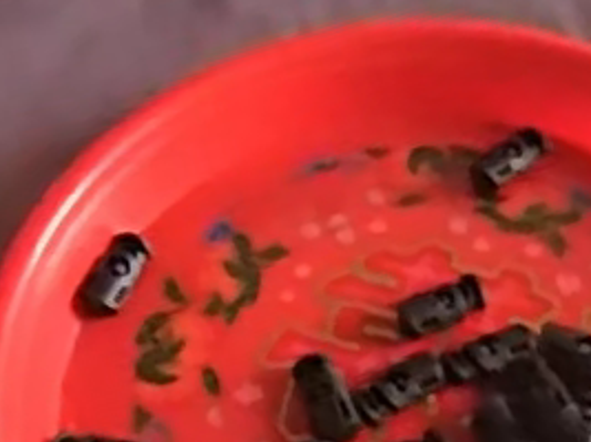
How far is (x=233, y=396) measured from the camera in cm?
40.5

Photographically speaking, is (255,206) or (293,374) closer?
(293,374)

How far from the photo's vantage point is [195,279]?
1.421 feet

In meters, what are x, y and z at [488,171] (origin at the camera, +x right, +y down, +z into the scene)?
(0.064, -0.016, 0.443)

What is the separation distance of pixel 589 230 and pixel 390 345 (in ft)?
0.26

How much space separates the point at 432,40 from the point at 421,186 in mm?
49

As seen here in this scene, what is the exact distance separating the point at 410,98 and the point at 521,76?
0.04 m

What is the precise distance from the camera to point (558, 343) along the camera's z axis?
0.40 meters

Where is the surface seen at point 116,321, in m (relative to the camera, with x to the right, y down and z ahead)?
(-0.057, 0.032, 0.425)

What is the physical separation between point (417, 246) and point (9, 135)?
0.489 ft

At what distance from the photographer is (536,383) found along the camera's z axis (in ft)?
1.27

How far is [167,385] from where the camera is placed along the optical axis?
0.41 metres

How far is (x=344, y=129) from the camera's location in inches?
18.14

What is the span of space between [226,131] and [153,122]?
1.02 inches

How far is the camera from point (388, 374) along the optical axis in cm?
40.2

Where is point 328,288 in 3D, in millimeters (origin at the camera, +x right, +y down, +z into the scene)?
(11, 21, 428)

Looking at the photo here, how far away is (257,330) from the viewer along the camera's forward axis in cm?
42.0

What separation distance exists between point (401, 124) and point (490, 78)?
3.5 cm

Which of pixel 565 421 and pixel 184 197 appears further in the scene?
pixel 184 197

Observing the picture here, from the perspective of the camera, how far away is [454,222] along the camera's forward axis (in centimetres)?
44.0

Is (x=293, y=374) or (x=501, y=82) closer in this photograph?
(x=293, y=374)
